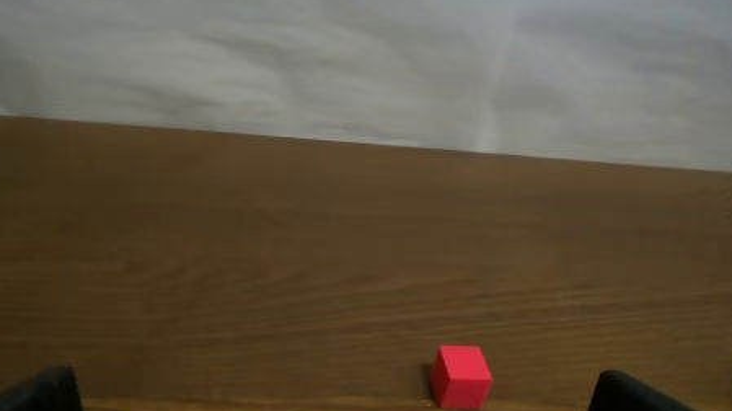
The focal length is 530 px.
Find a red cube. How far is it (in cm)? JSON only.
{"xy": [460, 379], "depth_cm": 30.4}
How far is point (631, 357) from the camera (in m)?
0.369
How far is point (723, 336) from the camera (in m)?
0.402
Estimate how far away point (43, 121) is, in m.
0.604
